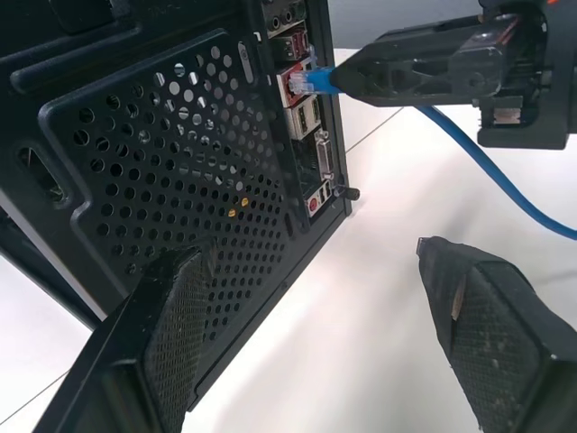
Question: The spot at <171, 96> from the spot at <369, 189>, distance? [m]
Answer: 0.214 m

Question: Tell me the distance from the viewpoint to the spot at <160, 378>. [m]
Answer: 0.063 m

Question: please estimate depth for the spot at <380, 299>
[m]
Answer: 0.228 m

Question: Camera distance of the spot at <293, 310>? [m]
Answer: 0.237 m

Question: Report the depth value at the spot at <369, 189>. [m]
Answer: 0.317 m

Question: What's the range from the camera to the spot at <315, 202>? [m]
Answer: 0.249 m

Question: So how far away from us is the spot at <171, 96> in this picture? [m]
Answer: 0.140 m

